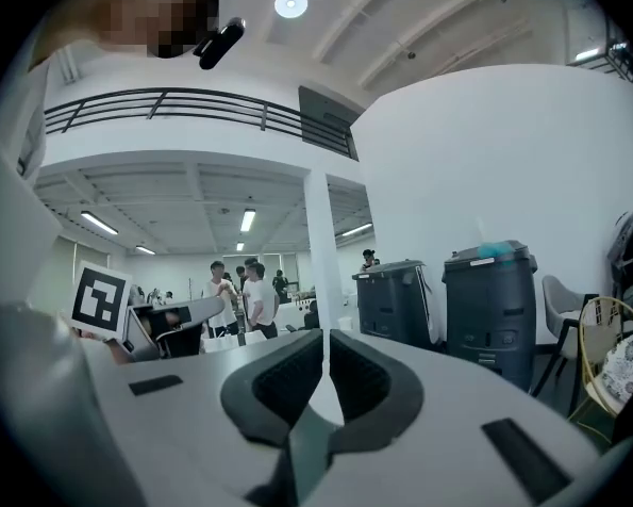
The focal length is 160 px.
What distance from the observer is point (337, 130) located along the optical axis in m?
2.563

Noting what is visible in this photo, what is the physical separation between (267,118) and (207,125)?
3.014ft

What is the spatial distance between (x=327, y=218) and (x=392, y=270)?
0.980 meters

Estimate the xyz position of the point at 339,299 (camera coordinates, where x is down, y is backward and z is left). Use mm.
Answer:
(517, -1742, -258)

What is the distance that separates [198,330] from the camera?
7.22 inches

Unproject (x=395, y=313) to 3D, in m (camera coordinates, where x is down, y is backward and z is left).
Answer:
(0.485, -1.160, -0.623)

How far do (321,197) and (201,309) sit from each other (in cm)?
187.8

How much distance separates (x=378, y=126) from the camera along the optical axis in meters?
2.033

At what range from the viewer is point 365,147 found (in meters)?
2.308

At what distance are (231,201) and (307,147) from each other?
1.732 meters

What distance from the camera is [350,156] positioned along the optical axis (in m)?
2.619

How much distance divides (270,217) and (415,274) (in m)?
3.583

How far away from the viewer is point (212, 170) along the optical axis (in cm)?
189.4

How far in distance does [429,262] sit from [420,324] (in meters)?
0.793

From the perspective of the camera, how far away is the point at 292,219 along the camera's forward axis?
3.899 metres

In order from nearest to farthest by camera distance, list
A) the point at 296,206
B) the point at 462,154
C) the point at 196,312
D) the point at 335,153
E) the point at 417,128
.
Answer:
the point at 196,312 → the point at 462,154 → the point at 417,128 → the point at 335,153 → the point at 296,206

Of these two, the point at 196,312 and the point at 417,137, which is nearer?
the point at 196,312

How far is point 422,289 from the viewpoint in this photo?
124.5cm

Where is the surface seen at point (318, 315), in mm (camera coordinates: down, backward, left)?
(735, -1831, -21)

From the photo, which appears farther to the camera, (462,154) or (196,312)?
(462,154)

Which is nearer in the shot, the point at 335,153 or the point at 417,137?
the point at 417,137

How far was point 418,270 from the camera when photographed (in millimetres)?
1282

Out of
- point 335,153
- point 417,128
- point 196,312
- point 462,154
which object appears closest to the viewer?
point 196,312
